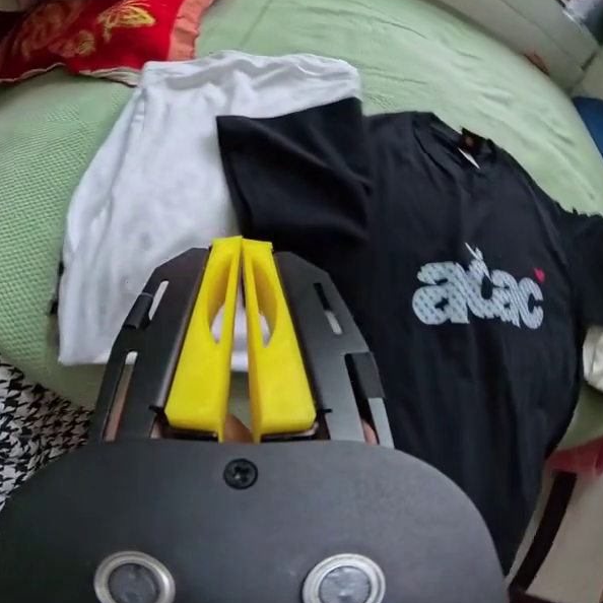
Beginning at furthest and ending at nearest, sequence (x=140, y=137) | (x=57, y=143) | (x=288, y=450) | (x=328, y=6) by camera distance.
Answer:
1. (x=328, y=6)
2. (x=57, y=143)
3. (x=140, y=137)
4. (x=288, y=450)

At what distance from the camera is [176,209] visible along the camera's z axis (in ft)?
0.714

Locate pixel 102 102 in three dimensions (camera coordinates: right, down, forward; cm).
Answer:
(-29.2, -29.8, 28.6)

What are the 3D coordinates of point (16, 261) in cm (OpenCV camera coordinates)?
(-32.0, -3.3, 21.3)

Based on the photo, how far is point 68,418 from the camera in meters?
0.353

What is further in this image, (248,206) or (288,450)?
(248,206)

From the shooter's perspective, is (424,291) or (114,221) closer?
(114,221)

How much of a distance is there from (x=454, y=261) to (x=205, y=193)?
1.087ft

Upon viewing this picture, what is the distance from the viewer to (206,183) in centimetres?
23.4

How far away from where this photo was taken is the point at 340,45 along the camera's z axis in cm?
44.8

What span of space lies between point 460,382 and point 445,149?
36.4 cm

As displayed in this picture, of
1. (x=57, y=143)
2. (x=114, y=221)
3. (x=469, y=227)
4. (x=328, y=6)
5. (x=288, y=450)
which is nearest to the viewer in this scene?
(x=288, y=450)

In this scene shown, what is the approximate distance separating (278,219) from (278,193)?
0.030m

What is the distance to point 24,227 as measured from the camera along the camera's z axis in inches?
8.74

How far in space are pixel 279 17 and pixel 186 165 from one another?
0.561 metres

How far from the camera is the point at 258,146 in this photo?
9.72 inches

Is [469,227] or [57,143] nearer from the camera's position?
[57,143]

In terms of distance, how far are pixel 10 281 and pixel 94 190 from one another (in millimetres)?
164

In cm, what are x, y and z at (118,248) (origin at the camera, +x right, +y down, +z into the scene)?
(-14.3, -3.9, 18.9)

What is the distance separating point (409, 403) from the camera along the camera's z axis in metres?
0.311

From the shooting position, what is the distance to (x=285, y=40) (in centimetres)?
41.7

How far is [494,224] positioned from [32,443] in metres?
0.803

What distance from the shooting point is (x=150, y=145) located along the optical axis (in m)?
0.216
